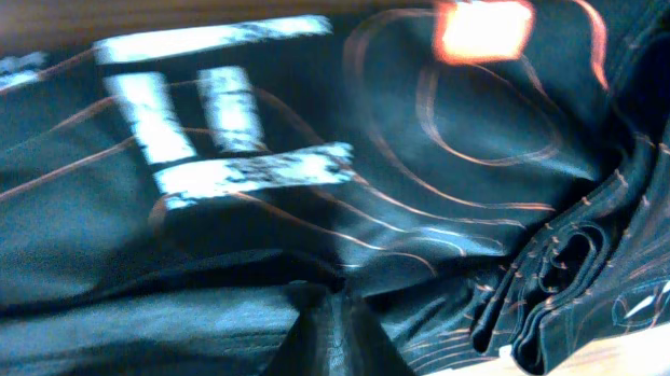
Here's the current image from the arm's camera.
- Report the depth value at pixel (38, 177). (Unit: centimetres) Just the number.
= 8.3
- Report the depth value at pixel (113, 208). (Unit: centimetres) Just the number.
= 9.3
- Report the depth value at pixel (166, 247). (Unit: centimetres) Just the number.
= 10.3
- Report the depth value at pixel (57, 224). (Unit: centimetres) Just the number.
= 9.0
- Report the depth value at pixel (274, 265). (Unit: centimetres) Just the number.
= 11.6
